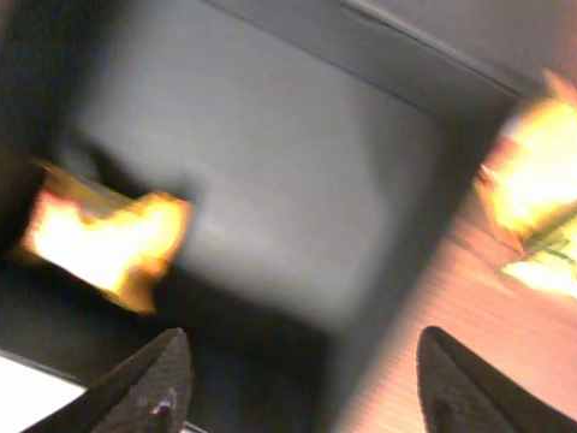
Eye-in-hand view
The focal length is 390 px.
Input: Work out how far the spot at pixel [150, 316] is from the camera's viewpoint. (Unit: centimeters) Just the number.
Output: 23.0
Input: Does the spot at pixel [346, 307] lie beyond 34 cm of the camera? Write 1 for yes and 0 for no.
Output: 0
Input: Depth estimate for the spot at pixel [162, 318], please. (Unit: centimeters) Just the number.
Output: 23.3
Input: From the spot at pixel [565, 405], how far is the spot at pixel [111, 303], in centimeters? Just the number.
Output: 29.5
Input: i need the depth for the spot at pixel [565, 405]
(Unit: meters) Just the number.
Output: 0.251
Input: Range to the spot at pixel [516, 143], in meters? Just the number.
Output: 0.200
